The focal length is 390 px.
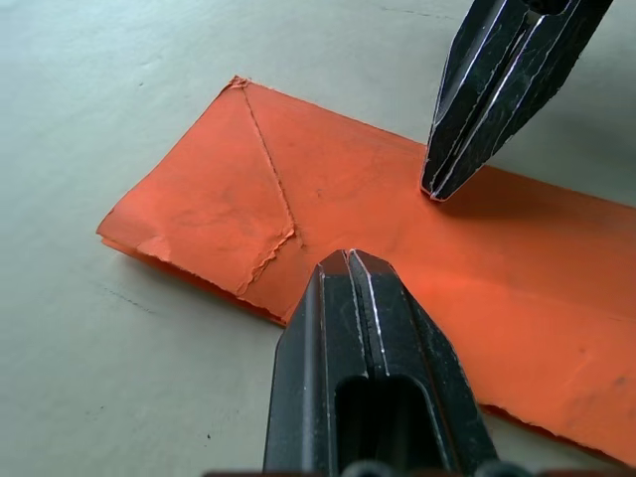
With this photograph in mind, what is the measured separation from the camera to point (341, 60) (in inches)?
5.79

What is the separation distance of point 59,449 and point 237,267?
5.4cm

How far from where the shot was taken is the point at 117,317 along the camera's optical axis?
0.097 metres

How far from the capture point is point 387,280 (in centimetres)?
7.4

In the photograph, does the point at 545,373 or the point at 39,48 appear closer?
the point at 545,373

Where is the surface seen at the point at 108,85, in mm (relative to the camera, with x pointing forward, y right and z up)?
(138, -75, 54)

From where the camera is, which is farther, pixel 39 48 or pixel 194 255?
pixel 39 48

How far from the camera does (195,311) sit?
0.320 ft

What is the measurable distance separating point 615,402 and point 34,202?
160mm

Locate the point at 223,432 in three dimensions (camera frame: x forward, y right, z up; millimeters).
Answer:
(85, -21, -43)

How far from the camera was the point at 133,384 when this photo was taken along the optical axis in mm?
90

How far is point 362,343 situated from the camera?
0.201 feet

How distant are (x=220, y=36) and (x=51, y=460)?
14.5cm

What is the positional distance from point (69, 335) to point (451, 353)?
8.9cm

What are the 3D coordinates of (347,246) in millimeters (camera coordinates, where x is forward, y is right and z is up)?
(106, 8, -3)

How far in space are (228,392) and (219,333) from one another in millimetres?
14

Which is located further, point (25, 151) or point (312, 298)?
point (25, 151)

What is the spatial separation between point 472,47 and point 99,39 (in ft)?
0.451

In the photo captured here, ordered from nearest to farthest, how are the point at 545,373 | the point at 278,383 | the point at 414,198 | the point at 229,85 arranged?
1. the point at 278,383
2. the point at 545,373
3. the point at 414,198
4. the point at 229,85

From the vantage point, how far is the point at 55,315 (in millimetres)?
98

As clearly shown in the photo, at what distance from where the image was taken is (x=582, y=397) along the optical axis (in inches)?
3.44

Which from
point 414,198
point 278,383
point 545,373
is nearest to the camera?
point 278,383

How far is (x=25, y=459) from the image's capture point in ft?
0.271
